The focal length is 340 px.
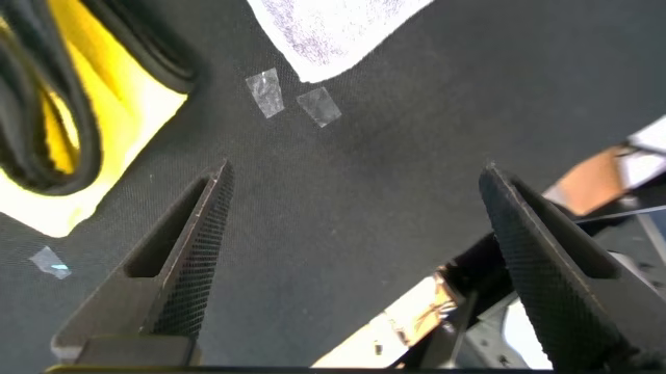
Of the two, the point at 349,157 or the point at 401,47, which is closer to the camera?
the point at 401,47

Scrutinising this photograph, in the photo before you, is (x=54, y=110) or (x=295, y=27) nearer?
(x=54, y=110)

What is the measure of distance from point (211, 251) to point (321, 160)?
0.15 metres

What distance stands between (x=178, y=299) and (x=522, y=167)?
0.28 m

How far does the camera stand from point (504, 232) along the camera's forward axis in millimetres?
105

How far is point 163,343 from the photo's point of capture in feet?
0.20

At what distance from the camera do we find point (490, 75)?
24.0 centimetres

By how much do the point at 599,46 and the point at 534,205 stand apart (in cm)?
22.9

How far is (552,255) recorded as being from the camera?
8.1cm

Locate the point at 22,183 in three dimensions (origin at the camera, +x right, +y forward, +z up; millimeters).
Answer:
(-129, 141, 1)

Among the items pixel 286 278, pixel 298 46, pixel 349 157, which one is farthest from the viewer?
pixel 286 278

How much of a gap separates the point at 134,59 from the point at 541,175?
0.30 metres

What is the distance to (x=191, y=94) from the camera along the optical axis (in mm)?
218

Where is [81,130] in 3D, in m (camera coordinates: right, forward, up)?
(-0.107, 0.145, 0.024)

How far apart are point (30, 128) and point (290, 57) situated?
13.0 cm

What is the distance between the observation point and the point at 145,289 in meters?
0.07

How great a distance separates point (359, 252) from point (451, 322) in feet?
0.52

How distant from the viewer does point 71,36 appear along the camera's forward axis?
16.8 centimetres

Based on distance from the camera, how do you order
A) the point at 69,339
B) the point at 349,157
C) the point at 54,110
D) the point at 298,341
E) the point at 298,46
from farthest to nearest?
1. the point at 298,341
2. the point at 349,157
3. the point at 298,46
4. the point at 54,110
5. the point at 69,339

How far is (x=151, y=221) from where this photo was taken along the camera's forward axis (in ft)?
0.81

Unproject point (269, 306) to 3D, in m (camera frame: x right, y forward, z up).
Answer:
(-0.050, 0.289, -0.104)

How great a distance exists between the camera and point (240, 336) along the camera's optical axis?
0.972 feet

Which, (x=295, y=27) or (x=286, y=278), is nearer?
(x=295, y=27)
